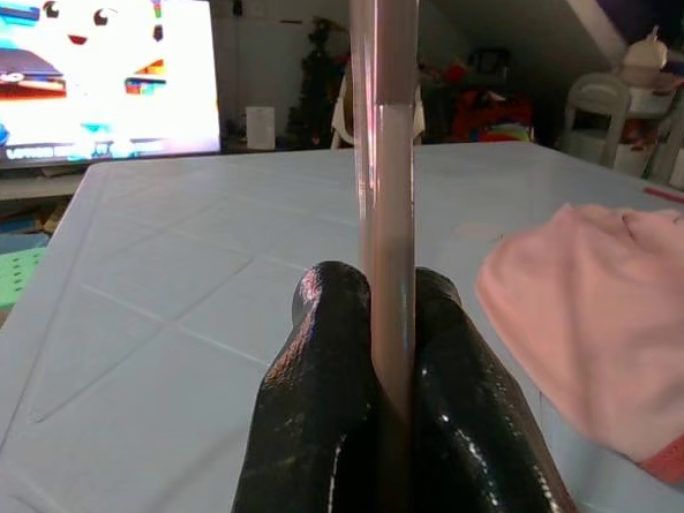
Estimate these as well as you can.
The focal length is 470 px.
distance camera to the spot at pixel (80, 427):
21.9 cm.
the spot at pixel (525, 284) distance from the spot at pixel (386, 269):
25.6 cm.
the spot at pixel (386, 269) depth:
6.8 cm.
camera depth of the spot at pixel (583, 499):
19.9 cm.
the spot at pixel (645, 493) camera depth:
20.4 cm.
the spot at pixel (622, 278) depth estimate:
24.1 cm.
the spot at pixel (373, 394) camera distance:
6.1 cm.
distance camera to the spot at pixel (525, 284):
29.9 cm.
